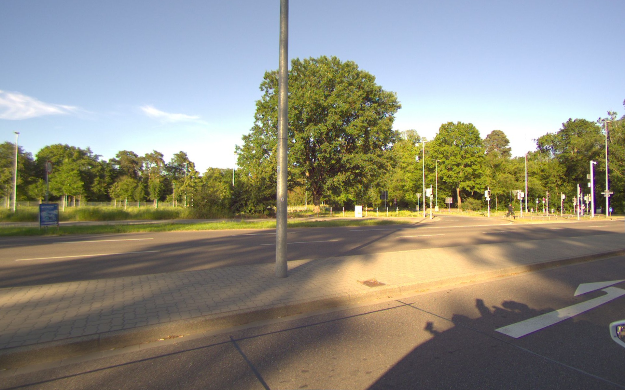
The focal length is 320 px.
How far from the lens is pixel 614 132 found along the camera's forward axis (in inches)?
2080

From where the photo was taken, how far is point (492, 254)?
7.89 meters

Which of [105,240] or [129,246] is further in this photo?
[105,240]

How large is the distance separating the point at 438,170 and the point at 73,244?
77.5m

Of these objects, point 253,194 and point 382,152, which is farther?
point 382,152

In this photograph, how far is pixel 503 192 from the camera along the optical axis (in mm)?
76958

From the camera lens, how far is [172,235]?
38.8ft

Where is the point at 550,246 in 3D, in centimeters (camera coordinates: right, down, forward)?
(693, 139, 941)

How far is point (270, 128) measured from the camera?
1622 inches

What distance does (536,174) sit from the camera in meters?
75.1

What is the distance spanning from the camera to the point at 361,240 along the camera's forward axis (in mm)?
11140

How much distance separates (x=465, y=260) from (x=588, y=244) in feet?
19.1

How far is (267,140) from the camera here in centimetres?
4093

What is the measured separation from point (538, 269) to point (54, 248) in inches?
477

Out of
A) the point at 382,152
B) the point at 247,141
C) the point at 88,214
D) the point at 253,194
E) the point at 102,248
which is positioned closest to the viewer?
the point at 102,248

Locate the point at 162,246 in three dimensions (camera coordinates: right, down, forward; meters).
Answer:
(-4.43, 1.38, 9.32)

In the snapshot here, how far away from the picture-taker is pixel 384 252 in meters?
7.74

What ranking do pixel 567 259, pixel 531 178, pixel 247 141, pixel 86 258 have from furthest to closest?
pixel 531 178 → pixel 247 141 → pixel 567 259 → pixel 86 258

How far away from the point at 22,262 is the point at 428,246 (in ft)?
31.8

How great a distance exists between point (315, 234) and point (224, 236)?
3501 mm

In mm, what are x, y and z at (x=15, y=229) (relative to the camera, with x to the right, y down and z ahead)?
(-11985, 1256, 12815)

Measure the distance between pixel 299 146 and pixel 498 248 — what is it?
95.2 ft
